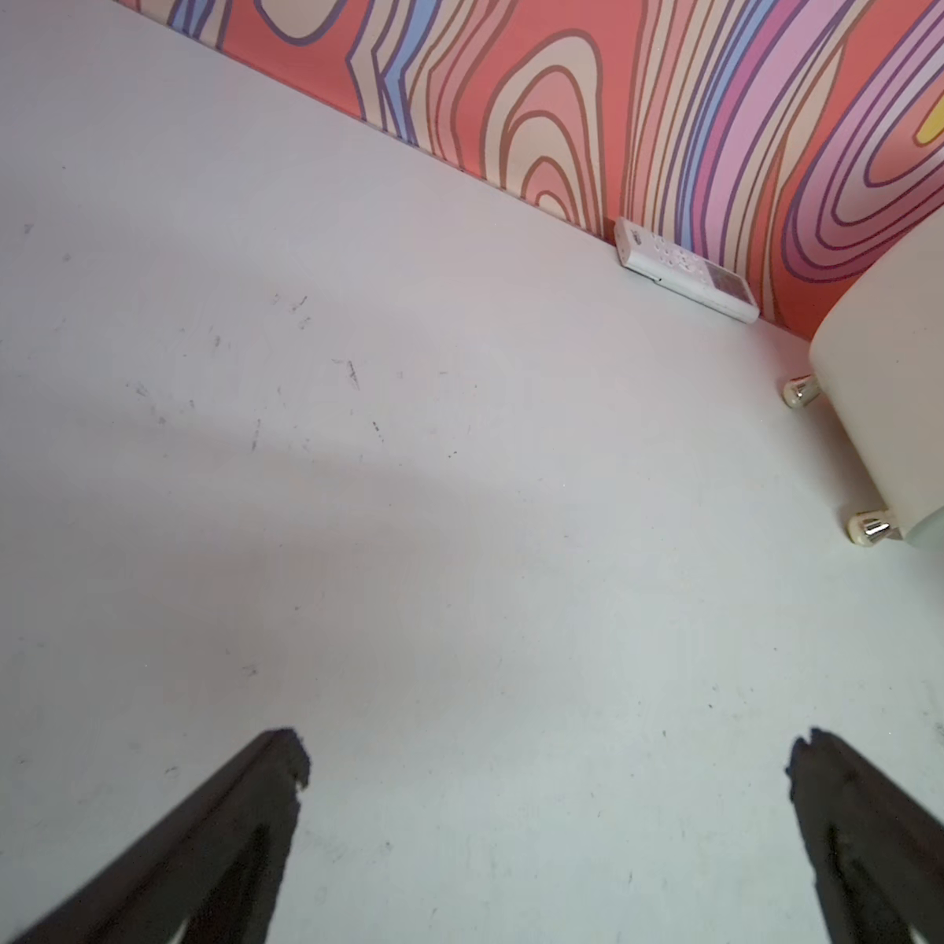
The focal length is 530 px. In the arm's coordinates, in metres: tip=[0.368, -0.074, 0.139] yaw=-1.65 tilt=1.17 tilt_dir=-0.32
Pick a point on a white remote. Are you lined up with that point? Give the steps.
White remote: at (653, 257)
Going straight down, the gripper lands at: (372, 820)
Gap right in the picture ~ 0.156 m
Gap up in the picture ~ 0.383 m
Picture right, in the arm's axes = (cos(yaw), sin(yaw)) = (cos(-1.65), sin(-1.65)) = (-0.079, -0.997)
Picture up, in the arm's axes = (-sin(yaw), cos(yaw)) = (0.997, -0.079)
Move = gap right * picture right + gap up * picture up = 0.156 * (-0.079, -0.997) + 0.383 * (0.997, -0.079) = (0.370, -0.186) m
Target = tip + move = (0.368, -0.074) + (0.370, -0.186) = (0.738, -0.260) m
Distance to move = sqrt(0.370**2 + (-0.186)**2) = 0.414 m
Lined up (within 0.02 m)? 0.414 >= 0.02, so no
